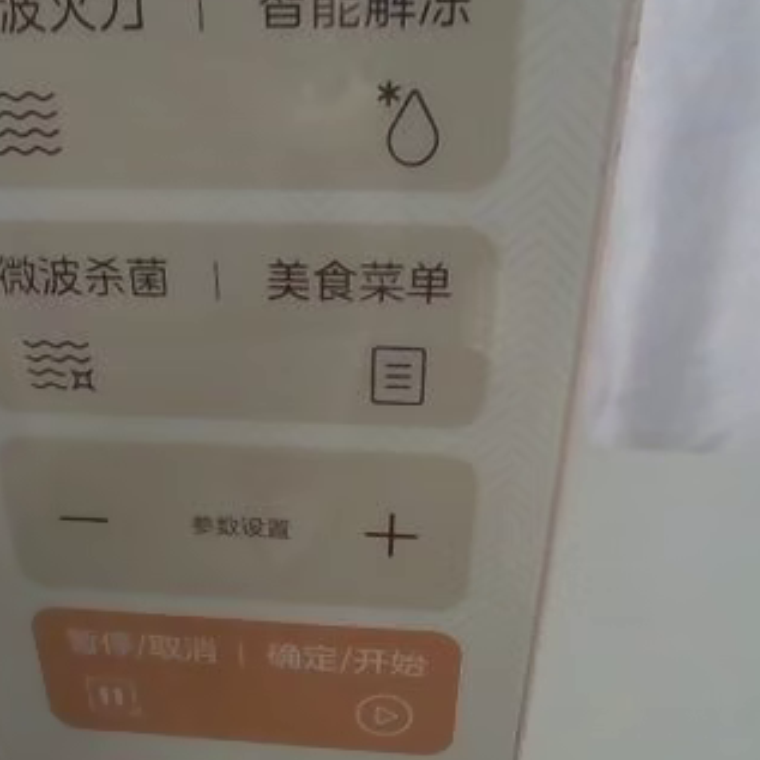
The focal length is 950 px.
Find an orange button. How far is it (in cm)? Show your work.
Location: (320, 686)
Opposite edges: (43, 669), (457, 695)
Span in pixels = √((457 - 43)² + (695 - 669)²) = 415 px
Real span ≈ 5.9 cm
Depth = focal length × real span / span in pixels = 950 × 5.9 / 415 = 13.5 cm
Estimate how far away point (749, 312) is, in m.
0.393
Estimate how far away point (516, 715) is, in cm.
12.9
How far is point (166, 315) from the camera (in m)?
0.103
